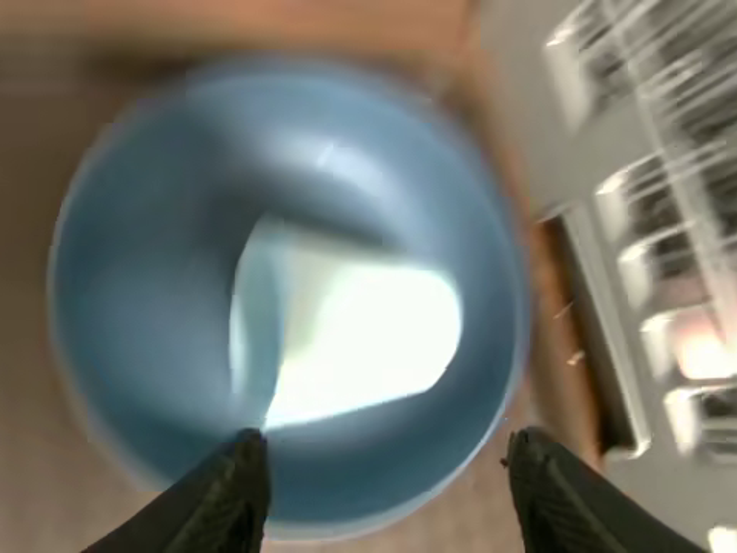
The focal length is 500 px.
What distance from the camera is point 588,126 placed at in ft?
0.907

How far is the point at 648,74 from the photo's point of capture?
0.246m

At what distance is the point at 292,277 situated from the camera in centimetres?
25.5

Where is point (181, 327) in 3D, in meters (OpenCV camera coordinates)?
(-0.085, 0.023, 0.230)

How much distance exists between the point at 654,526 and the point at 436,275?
0.709 feet

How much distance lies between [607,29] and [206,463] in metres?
0.290

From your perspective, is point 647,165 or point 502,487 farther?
point 502,487

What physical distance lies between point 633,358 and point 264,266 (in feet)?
0.673

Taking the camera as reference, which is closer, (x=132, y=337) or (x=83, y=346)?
(x=83, y=346)

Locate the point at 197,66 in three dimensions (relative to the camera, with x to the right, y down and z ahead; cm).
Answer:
(-9.0, -11.0, 26.5)

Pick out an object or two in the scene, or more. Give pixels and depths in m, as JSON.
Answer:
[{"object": "plate", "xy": [154, 292], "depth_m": 0.227}, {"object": "cup", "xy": [350, 338], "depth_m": 0.254}]

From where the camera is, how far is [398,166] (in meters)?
0.274

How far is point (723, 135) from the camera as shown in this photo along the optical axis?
39.4 cm

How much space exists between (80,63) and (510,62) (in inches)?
9.75

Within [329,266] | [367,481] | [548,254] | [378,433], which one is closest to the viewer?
[367,481]

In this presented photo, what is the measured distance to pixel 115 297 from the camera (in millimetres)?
212

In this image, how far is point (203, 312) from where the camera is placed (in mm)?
236

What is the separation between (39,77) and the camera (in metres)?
0.237
